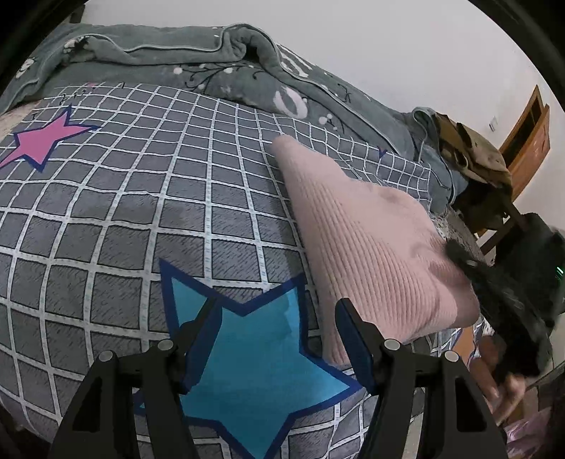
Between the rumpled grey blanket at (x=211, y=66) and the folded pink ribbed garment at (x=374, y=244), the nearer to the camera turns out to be the folded pink ribbed garment.
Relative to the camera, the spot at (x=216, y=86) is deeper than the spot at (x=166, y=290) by 26 centimetres.
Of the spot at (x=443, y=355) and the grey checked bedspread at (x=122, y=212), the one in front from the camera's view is the spot at (x=443, y=355).
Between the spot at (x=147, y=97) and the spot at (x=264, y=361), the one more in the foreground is the spot at (x=264, y=361).
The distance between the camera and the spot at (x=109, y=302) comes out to 10 centimetres.
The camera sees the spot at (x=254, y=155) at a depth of 30 centimetres.
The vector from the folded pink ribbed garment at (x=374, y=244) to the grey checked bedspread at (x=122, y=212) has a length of 20 centimetres.
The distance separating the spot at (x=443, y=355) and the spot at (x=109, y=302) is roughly 18 centimetres.
